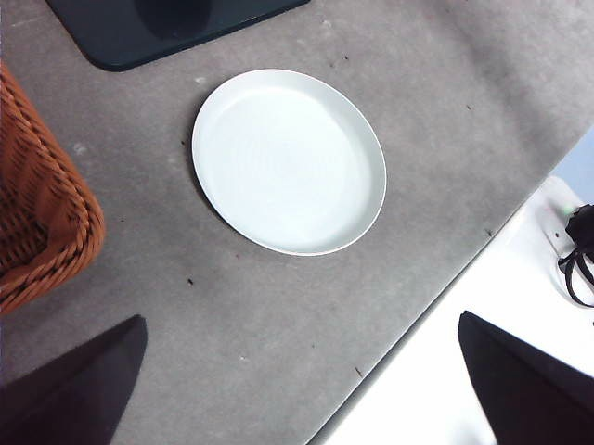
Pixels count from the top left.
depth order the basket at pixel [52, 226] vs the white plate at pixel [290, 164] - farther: the white plate
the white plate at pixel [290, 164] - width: 19 centimetres
